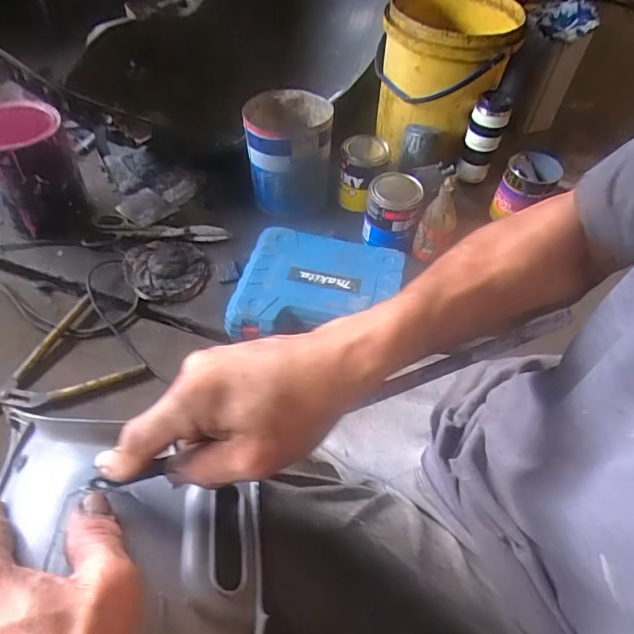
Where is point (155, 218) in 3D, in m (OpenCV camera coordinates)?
(-0.327, -0.200, 0.938)

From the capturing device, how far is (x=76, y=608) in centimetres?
17.6

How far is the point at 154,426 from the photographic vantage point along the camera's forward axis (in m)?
0.216

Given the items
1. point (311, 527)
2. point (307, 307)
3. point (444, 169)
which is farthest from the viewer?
point (444, 169)

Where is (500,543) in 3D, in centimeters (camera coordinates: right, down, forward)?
(12.6, 15.5, 32.1)

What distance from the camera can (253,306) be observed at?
2.416 feet

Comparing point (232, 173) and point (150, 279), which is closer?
point (150, 279)

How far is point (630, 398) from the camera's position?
25.7cm

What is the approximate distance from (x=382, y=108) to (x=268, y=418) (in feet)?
3.094

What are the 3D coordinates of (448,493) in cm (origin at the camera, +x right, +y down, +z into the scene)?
(10.1, 13.6, 36.1)

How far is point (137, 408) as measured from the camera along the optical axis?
0.726m

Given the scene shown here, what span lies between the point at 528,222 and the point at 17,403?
0.730 m

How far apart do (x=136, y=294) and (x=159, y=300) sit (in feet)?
0.140

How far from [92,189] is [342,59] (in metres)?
0.631

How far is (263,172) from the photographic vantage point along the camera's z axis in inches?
35.18

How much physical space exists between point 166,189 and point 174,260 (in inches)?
9.37

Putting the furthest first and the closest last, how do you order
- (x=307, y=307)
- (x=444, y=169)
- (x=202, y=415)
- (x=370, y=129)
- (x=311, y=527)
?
(x=370, y=129) → (x=444, y=169) → (x=307, y=307) → (x=311, y=527) → (x=202, y=415)

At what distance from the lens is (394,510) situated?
0.356m

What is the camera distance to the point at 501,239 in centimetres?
30.4

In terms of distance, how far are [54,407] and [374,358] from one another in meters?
0.641

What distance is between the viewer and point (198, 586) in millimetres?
229

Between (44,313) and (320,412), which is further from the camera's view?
(44,313)

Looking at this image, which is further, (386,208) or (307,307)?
(386,208)
